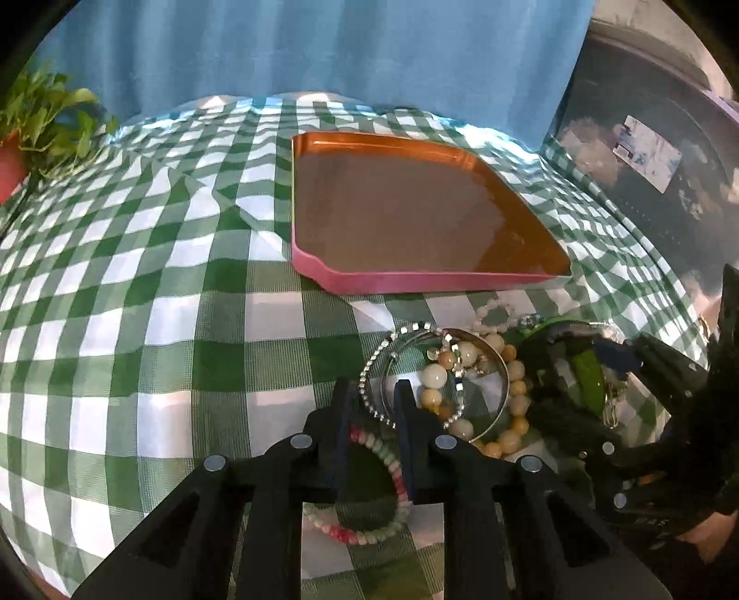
The camera is separated from the surface at (x=512, y=372) by 0.140 meters.
For the surface at (x=441, y=308) versus the surface at (x=497, y=190), the deeper object is the surface at (x=497, y=190).
For the surface at (x=253, y=148) versus the surface at (x=426, y=327), the deeper object is the surface at (x=253, y=148).
The distance between the lens and the surface at (x=532, y=197) is 0.336 meters.
The distance from the surface at (x=426, y=327) to the surface at (x=512, y=372) is 0.055 meters.
The surface at (x=232, y=313) and the surface at (x=441, y=308) sit about 0.120 meters from each other.
From where the picture was taken, the surface at (x=232, y=313) is about 0.136 meters away.
A straight line from the surface at (x=532, y=197) to the surface at (x=497, y=190) would be 0.084 meters long.
